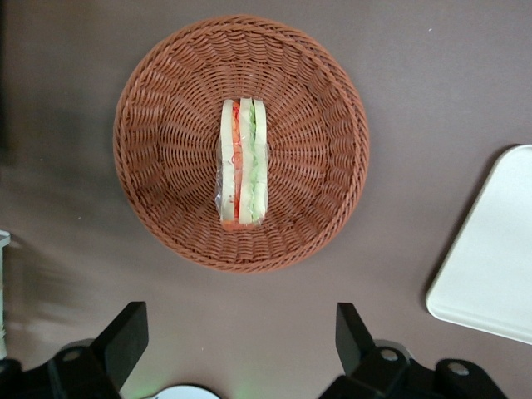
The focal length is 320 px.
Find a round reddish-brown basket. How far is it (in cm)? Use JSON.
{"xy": [159, 125], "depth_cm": 40.3}
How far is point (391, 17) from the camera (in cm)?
36.2
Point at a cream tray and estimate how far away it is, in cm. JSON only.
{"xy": [499, 248], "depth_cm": 44.0}
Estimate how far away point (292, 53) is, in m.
0.34
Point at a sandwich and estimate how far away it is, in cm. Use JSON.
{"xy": [243, 162], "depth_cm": 33.2}
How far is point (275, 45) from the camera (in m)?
0.34
